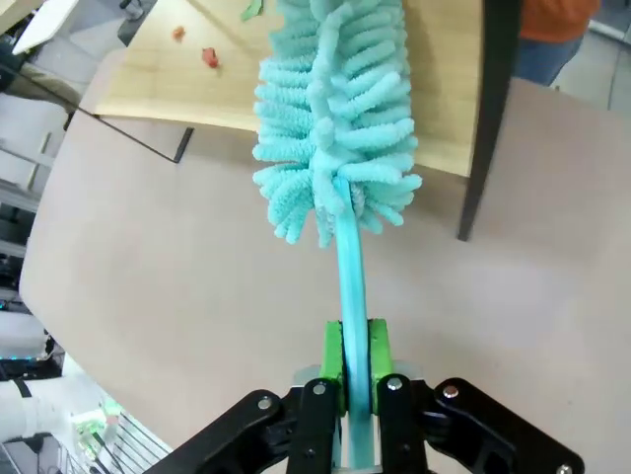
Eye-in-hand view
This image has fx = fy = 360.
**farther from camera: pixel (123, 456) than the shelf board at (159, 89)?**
Yep

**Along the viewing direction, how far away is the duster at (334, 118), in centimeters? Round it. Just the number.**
14

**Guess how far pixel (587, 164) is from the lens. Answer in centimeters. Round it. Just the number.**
29

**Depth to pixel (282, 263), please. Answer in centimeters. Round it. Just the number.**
40

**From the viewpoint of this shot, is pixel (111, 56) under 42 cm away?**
Nope

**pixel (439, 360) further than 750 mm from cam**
Nope

